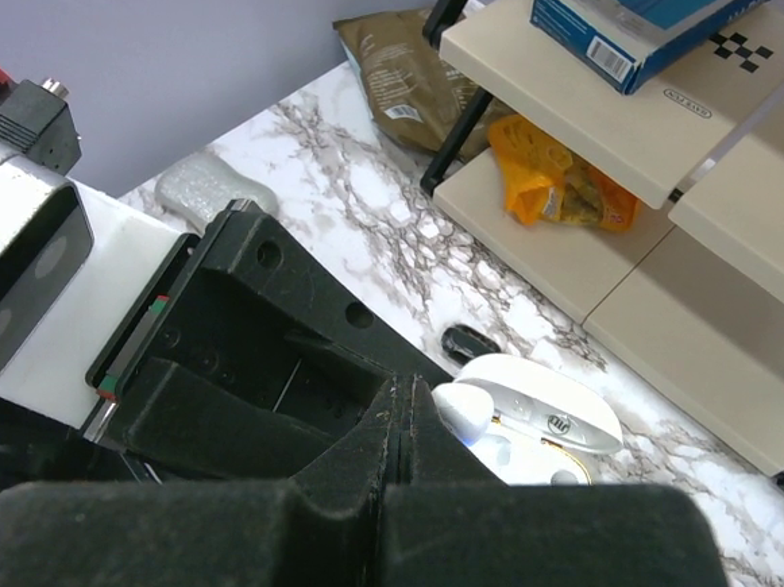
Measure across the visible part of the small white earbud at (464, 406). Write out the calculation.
True span ≈ 1.7 cm
Edges: (443, 385), (486, 428)
Span in the image = √((486 − 443)² + (428 − 385)²) = 61 px
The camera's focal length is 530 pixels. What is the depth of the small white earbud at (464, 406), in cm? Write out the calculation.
Depth = focal length × true span ÷ span in the image = 530 × 1.7 ÷ 61 = 14.8 cm
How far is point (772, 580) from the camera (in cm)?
48.1
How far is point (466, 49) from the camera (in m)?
0.434
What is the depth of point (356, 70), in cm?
73.1
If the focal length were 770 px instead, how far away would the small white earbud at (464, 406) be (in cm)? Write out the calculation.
Depth = focal length × true span ÷ span in the image = 770 × 1.7 ÷ 61 = 21.5 cm
